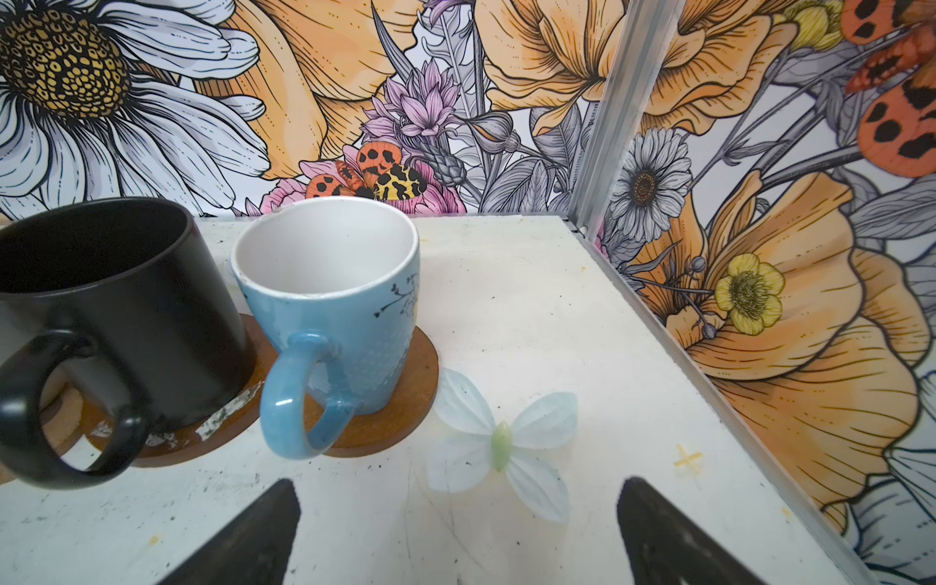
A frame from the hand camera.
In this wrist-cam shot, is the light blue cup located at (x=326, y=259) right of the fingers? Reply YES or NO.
NO

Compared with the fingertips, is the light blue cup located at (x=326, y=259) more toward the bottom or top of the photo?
top

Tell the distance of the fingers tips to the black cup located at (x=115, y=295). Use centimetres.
15.8 cm

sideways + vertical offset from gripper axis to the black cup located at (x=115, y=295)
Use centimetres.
left: 14.1 cm / up: 3.1 cm

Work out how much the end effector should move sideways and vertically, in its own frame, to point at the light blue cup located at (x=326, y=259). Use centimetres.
left: 7.5 cm / up: 2.5 cm

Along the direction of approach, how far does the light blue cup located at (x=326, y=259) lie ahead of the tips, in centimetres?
12.3 cm

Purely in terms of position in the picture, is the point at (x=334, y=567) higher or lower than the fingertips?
lower

